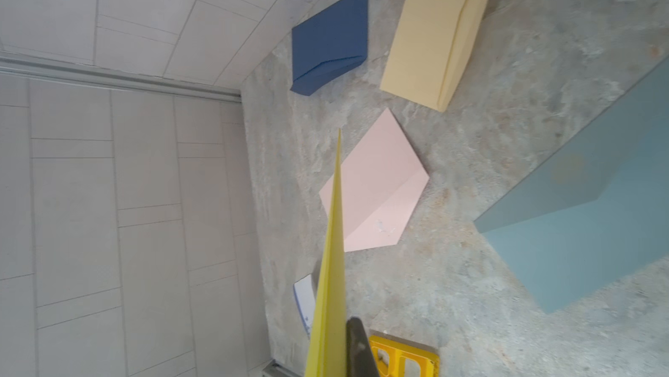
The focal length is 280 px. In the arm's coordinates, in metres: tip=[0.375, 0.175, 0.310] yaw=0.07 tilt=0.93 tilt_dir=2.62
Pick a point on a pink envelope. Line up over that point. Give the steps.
Pink envelope: at (383, 173)
Where the gripper would land: (558, 223)
Gap right in the picture ≈ -0.227 m
Gap up in the picture ≈ 0.044 m
Picture right, in the arm's axes = (cos(yaw), sin(yaw)) = (cos(0.07), sin(0.07)) = (0.998, 0.070)
Picture up, in the arm's axes = (-sin(yaw), cos(yaw)) = (-0.070, 0.998)
Move = gap right · picture right + gap up · picture up = -0.227 · (0.998, 0.070) + 0.044 · (-0.070, 0.998) = (-0.230, 0.028) m
New position = tip + move = (0.375, 0.175) + (-0.230, 0.028) = (0.145, 0.203) m
Length of the move = √((-0.230)² + 0.028²) = 0.232 m
Lined up already (within 0.02 m)? 0.232 ≥ 0.02, so no
